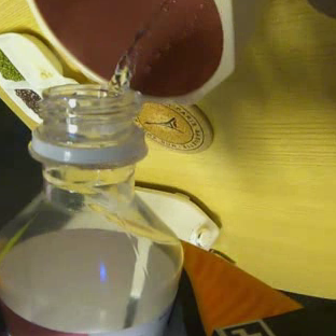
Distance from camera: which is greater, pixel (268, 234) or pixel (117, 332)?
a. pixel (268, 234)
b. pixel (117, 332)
a.
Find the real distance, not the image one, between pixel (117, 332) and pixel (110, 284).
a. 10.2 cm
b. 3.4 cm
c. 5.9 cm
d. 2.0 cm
d.
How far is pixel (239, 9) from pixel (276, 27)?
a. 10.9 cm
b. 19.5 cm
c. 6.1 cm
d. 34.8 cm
a.
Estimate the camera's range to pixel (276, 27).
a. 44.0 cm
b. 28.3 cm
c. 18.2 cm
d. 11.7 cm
c.
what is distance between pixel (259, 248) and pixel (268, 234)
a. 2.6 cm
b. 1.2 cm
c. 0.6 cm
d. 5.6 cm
d.
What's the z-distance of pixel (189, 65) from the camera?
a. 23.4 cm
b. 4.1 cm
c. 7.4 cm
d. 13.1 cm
d.
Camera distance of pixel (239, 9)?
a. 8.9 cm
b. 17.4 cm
a.
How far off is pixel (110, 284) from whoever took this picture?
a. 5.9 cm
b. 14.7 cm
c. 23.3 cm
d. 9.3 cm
d.
